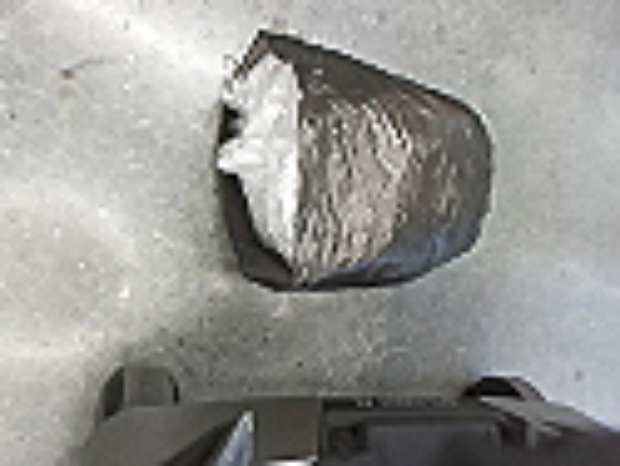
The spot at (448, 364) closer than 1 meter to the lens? Yes
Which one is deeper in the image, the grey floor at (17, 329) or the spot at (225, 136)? The spot at (225, 136)
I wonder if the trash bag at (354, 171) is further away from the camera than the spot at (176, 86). No
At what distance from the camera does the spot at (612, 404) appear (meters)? 1.015 meters
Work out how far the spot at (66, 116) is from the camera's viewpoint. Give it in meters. 0.550 meters
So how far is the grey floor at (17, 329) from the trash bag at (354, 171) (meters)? 0.433 meters
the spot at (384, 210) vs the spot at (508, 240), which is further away The spot at (508, 240)
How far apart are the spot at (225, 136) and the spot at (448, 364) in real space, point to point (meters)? 0.542 meters
